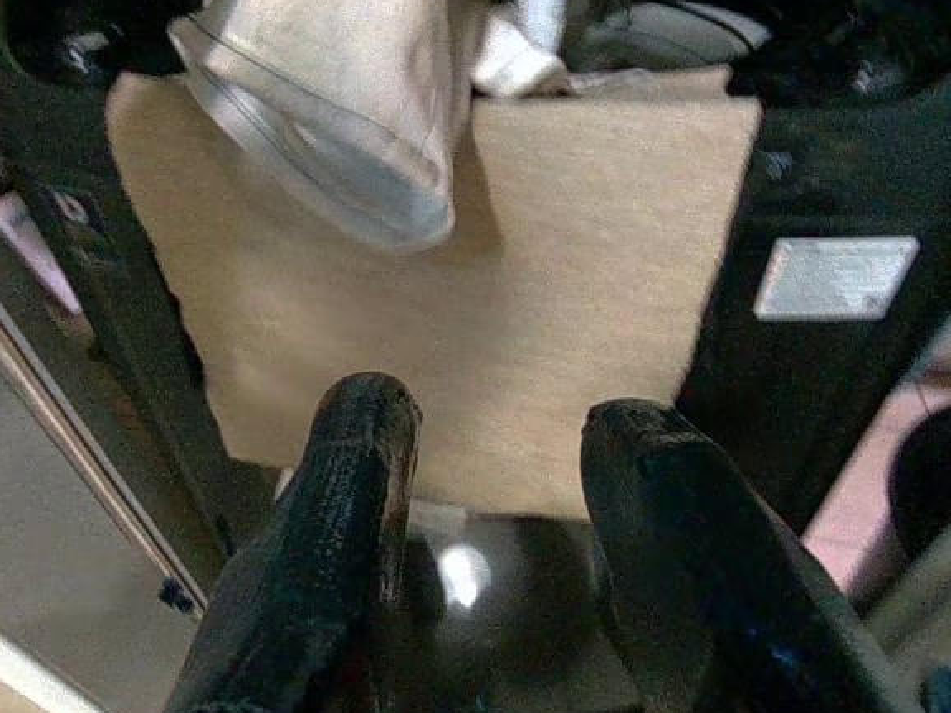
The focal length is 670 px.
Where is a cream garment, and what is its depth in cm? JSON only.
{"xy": [559, 301], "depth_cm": 35.7}
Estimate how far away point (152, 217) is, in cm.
39.1
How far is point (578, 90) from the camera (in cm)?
31.6
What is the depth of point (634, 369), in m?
0.377
